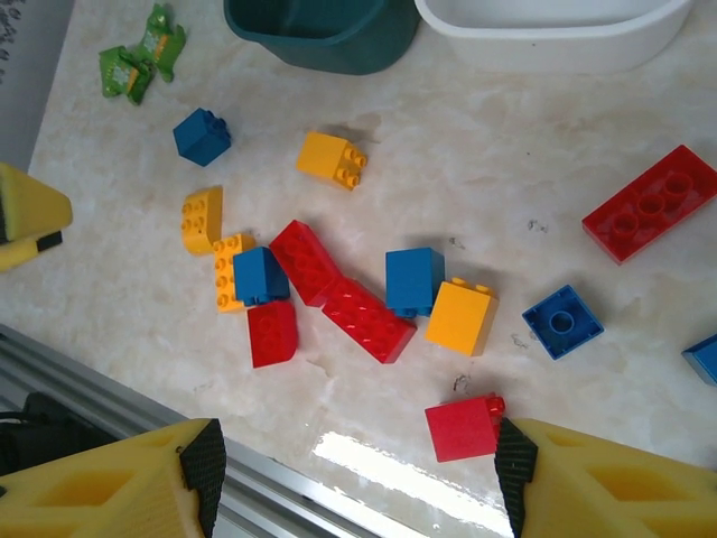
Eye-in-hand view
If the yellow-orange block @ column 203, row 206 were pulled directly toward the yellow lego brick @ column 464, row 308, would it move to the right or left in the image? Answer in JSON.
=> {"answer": "right"}
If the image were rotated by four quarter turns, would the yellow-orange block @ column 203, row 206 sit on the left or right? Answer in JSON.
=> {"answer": "left"}
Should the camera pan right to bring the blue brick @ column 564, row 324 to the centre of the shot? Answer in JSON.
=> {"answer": "yes"}
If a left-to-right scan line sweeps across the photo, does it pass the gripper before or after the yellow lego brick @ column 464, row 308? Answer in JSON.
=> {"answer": "before"}
